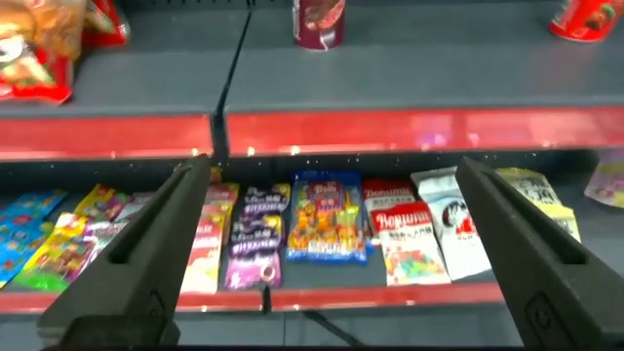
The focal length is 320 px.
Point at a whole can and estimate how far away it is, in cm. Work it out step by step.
Position in the image: (319, 33)
Endpoints: (293, 25), (343, 25)
Size in the image = 343 - 293 = 50 px
Actual size ≈ 6.1 cm
Depth = focal length · actual size / size in the image = 320 · 6.1 / 50 = 39.0 cm
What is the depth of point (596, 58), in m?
0.377
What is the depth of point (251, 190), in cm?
73.8
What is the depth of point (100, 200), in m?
0.736
